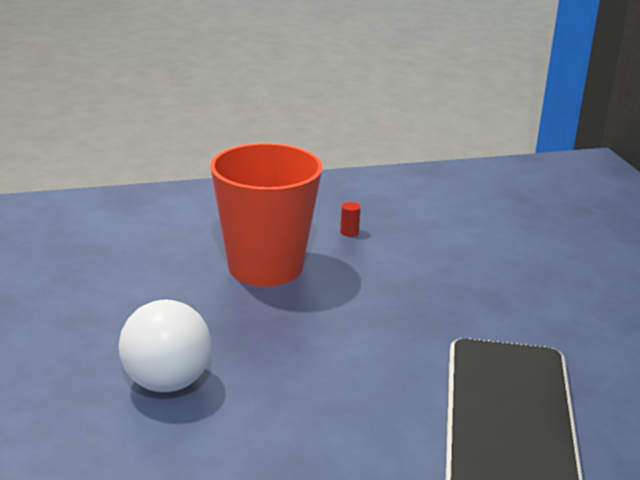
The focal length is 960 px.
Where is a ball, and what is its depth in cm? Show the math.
Position in the image: (165, 346)
Opposite edges: (132, 378), (197, 313)
Size in pixels = √((197 - 132)² + (378 - 313)²) = 92 px
True size ≈ 5.5 cm
Distance from the camera = focal length · true size / size in pixels = 960 · 5.5 / 92 = 57.4 cm
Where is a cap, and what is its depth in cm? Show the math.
Position in the image: (350, 219)
Opposite edges: (349, 236), (351, 202)
Size in pixels = √((351 - 349)² + (236 - 202)²) = 34 px
True size ≈ 2.8 cm
Distance from the camera = focal length · true size / size in pixels = 960 · 2.8 / 34 = 79.1 cm
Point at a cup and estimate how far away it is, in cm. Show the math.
Position in the image: (265, 213)
Opposite edges: (266, 143), (266, 285)
Size in pixels = 285 - 143 = 142 px
True size ≈ 11.0 cm
Distance from the camera = focal length · true size / size in pixels = 960 · 11.0 / 142 = 74.4 cm
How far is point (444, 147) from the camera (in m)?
3.039
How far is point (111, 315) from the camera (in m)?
0.675
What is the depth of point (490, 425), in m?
0.571
